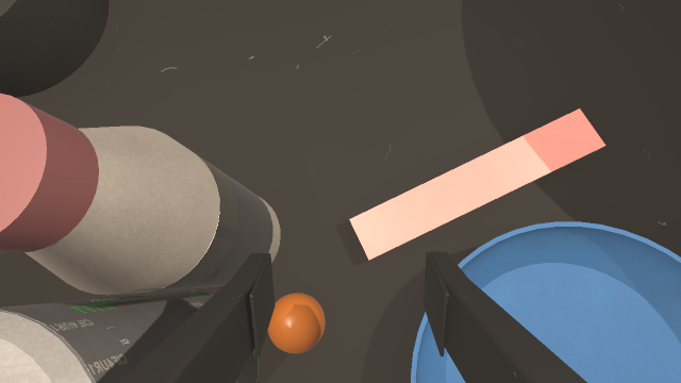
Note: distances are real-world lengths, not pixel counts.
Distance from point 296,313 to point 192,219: 7.6 centimeters
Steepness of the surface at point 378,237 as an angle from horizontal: 0 deg
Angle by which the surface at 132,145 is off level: 65 deg
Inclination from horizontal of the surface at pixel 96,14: 90 deg
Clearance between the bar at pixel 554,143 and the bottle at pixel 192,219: 3.7 centimeters
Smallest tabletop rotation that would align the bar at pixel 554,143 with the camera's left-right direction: 25 deg
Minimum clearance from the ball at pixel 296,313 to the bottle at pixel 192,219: 1.7 centimeters
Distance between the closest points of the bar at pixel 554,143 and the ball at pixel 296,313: 3.2 centimeters
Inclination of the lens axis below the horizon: 76 deg
